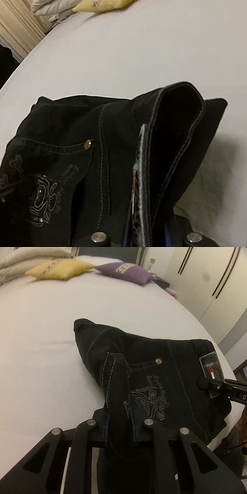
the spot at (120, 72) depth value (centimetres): 36.7
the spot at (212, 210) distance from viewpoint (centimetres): 14.5
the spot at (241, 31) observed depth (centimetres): 28.6
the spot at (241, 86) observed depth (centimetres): 21.3
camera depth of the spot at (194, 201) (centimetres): 15.8
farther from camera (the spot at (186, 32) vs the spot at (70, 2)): spot at (70, 2)
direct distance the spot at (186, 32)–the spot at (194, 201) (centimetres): 33.3
